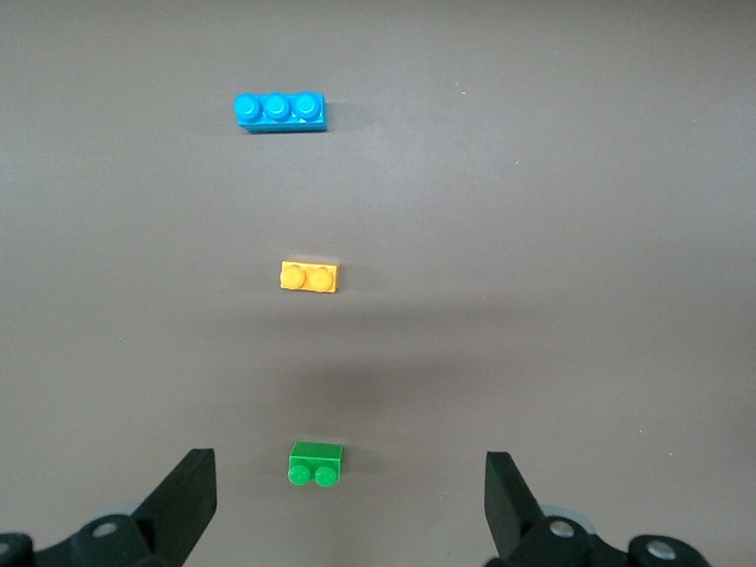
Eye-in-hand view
For alignment with the yellow block at x=302, y=277, the direction of travel is left.
For the arm to point straight at the yellow block at x=302, y=277, its up/down shift in the gripper's own frame is 44 mm up.
